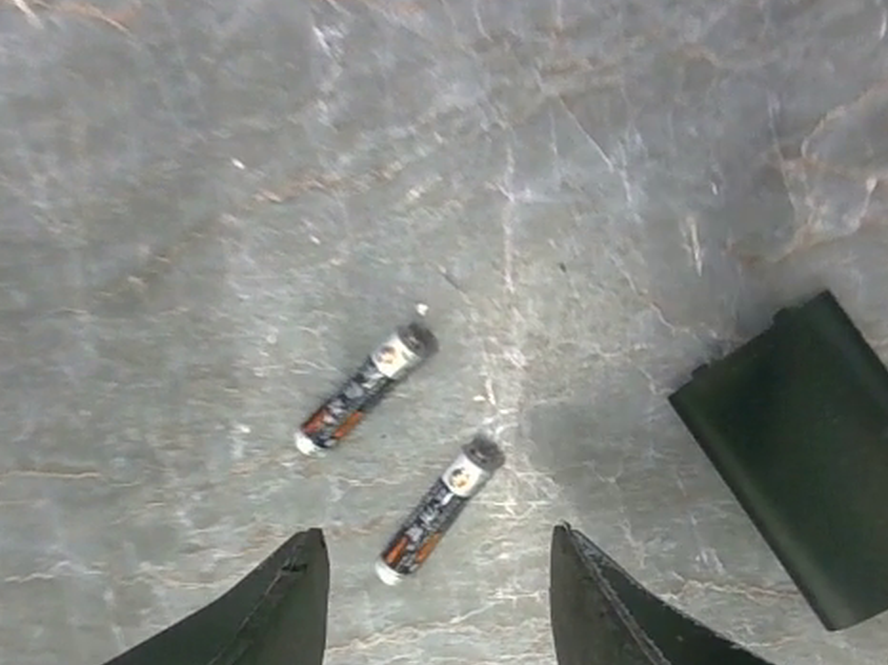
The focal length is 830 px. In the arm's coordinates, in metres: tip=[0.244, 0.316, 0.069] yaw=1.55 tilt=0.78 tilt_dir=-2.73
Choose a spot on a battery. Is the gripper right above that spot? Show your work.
Battery: at (481, 460)
Where the gripper would land: (531, 481)
Offset right in the image ≈ -0.012 m
Offset up in the image ≈ 0.006 m
Image right, in the arm's axes = (cos(yaw), sin(yaw)) = (cos(1.55), sin(1.55)) = (0.021, 1.000)
Image up, in the arm's axes = (-sin(yaw), cos(yaw)) = (-1.000, 0.021)
Move = offset right × image right + offset up × image up = -0.012 × (0.021, 1.000) + 0.006 × (-1.000, 0.021) = (-0.006, -0.012) m
Target = tip + move = (0.244, 0.316) + (-0.006, -0.012) = (0.238, 0.304) m
Distance to move = √((-0.006)² + (-0.012)²) = 0.013 m
Lined up (within 0.02 m)? 0.013 < 0.02, so yes
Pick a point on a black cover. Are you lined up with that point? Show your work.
Black cover: at (867, 509)
Where the gripper would land: (531, 481)
Offset right in the image ≈ 0.073 m
Offset up in the image ≈ 0.003 m
Image right, in the arm's axes = (cos(yaw), sin(yaw)) = (cos(1.55), sin(1.55)) = (0.021, 1.000)
Image up, in the arm's axes = (-sin(yaw), cos(yaw)) = (-1.000, 0.021)
Move = offset right × image right + offset up × image up = 0.073 × (0.021, 1.000) + 0.003 × (-1.000, 0.021) = (-0.001, 0.073) m
Target = tip + move = (0.244, 0.316) + (-0.001, 0.073) = (0.243, 0.389) m
Distance to move = √((-0.001)² + 0.073²) = 0.073 m
Lined up (within 0.02 m)? 0.073 ≥ 0.02, so no
